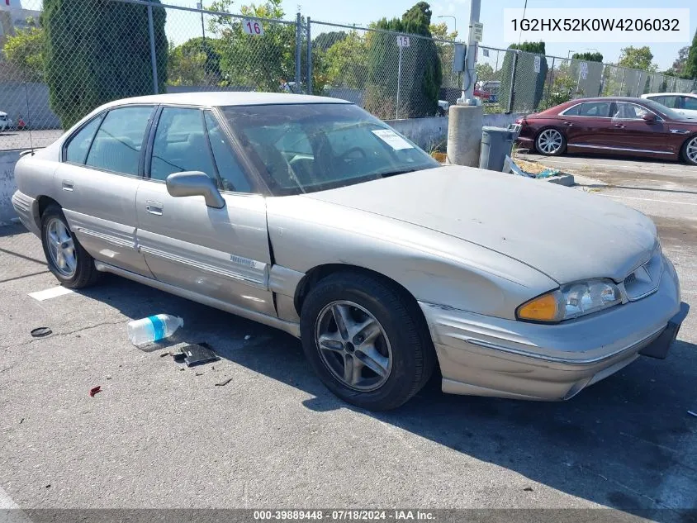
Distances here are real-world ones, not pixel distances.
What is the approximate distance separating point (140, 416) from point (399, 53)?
1164 centimetres

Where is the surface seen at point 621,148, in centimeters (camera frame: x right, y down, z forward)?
(609, -252, 1346)

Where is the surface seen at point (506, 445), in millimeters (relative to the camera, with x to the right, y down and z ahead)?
(756, 881, 2885)

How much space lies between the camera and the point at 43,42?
31.4 feet

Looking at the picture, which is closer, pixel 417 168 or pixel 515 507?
pixel 515 507

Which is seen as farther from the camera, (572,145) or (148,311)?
(572,145)

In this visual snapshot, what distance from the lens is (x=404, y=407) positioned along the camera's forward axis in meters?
3.19

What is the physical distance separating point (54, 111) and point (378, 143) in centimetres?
694

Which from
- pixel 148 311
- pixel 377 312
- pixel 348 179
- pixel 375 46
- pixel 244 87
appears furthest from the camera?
pixel 375 46

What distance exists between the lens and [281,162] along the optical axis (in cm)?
355

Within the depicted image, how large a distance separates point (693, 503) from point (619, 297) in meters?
0.90

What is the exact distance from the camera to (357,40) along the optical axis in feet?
43.1

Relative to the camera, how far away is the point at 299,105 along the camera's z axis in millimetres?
4094

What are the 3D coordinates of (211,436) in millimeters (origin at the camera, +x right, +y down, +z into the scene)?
(-669, 857, 2953)

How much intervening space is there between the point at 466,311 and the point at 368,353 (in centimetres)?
63

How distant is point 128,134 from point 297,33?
5.94 m

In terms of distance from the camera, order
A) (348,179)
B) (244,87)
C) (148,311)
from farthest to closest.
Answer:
1. (244,87)
2. (148,311)
3. (348,179)

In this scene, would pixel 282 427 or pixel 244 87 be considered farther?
pixel 244 87

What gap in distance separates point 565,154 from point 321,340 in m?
12.9

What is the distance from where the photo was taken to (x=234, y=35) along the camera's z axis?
10.3 metres

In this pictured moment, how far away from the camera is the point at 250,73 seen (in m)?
10.7

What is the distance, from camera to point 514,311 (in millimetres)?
2565

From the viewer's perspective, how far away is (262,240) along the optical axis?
10.8ft
